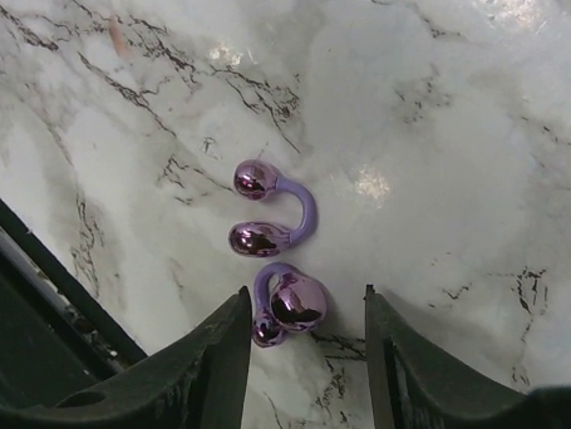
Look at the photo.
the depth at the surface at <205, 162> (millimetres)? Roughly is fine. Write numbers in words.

one hundred sixty-nine millimetres

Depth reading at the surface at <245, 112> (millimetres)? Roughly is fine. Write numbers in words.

one hundred fifty-nine millimetres

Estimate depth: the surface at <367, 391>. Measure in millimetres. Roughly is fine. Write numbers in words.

one hundred fifty-nine millimetres

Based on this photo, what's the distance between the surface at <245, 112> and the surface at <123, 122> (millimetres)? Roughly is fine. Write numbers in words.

forty-nine millimetres

